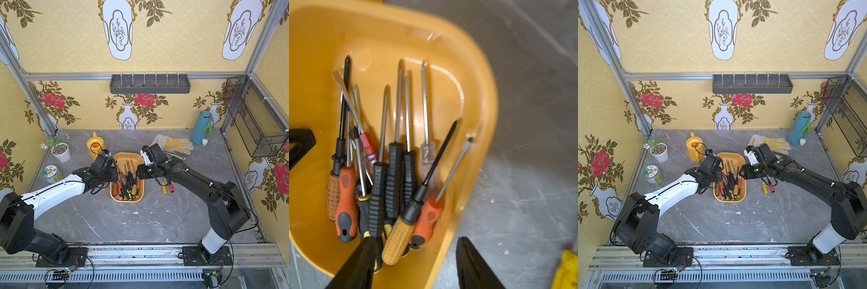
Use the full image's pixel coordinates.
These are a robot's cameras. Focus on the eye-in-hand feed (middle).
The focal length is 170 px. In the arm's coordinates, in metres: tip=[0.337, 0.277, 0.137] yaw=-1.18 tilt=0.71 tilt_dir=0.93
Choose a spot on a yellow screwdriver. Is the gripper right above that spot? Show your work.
Yellow screwdriver: at (567, 268)
Where the gripper would land: (441, 216)
Offset right in the picture ≈ 0.105 m
Offset up in the picture ≈ -0.043 m
Picture right, in the arm's axes = (cos(yaw), sin(yaw)) = (cos(-1.18), sin(-1.18)) = (0.381, -0.925)
Picture up, in the arm's axes = (-sin(yaw), cos(yaw)) = (0.925, 0.381)
Move = offset right * picture right + offset up * picture up = 0.105 * (0.381, -0.925) + (-0.043) * (0.925, 0.381) = (0.000, -0.114) m
New position = tip + move = (0.337, 0.277) + (0.000, -0.114) = (0.337, 0.163) m
Length of the move = sqrt(0.000^2 + (-0.114)^2) = 0.114 m
Lined up (within 0.02 m)? 0.114 >= 0.02, so no
